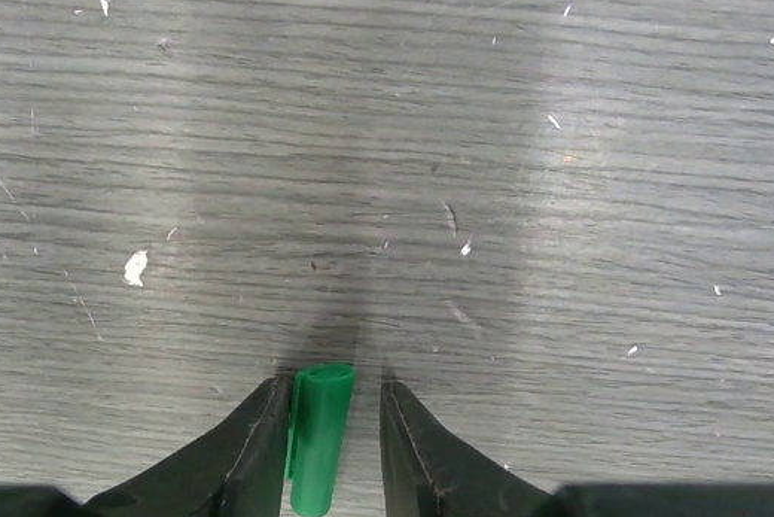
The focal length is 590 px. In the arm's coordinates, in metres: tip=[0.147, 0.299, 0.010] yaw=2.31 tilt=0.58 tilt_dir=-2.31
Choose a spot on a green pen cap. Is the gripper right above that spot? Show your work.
Green pen cap: at (325, 385)
Going straight down, the gripper lands at: (333, 394)
Gap right in the image ≈ -0.001 m
Gap up in the image ≈ 0.006 m
Image right, in the arm's axes = (cos(yaw), sin(yaw)) = (cos(2.31), sin(2.31)) = (-0.674, 0.739)
Image up, in the arm's axes = (-sin(yaw), cos(yaw)) = (-0.739, -0.674)
Move = gap right × image right + gap up × image up = -0.001 × (-0.674, 0.739) + 0.006 × (-0.739, -0.674) = (-0.004, -0.005) m
Target = tip + move = (0.147, 0.299) + (-0.004, -0.005) = (0.143, 0.294) m
Distance to move = √((-0.004)² + (-0.005)²) = 0.006 m
Lined up (within 0.02 m)? 0.006 < 0.02, so yes
